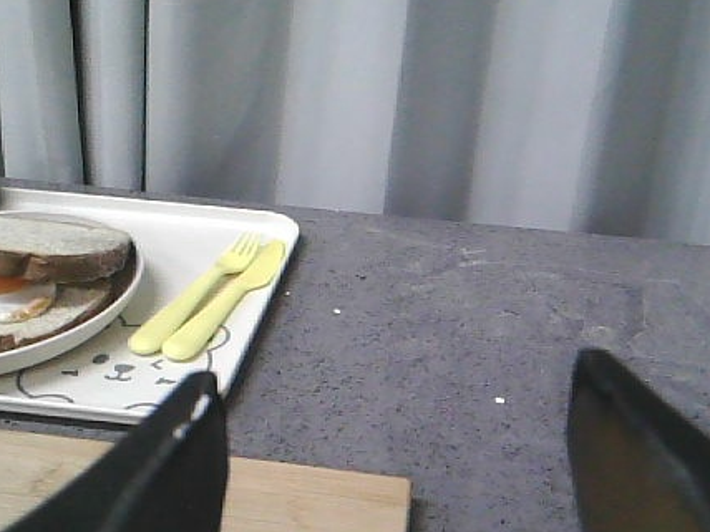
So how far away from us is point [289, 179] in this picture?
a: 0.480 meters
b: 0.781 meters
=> b
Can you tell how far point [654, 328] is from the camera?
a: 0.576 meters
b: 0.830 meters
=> a
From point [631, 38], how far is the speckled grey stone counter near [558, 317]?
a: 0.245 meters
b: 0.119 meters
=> a
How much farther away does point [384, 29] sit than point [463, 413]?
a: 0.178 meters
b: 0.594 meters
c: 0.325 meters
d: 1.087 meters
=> a
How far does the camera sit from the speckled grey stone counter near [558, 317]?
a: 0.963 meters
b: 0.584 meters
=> b
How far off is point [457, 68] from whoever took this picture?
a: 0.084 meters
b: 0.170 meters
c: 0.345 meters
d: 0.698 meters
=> d
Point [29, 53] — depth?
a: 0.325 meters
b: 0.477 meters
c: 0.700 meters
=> c
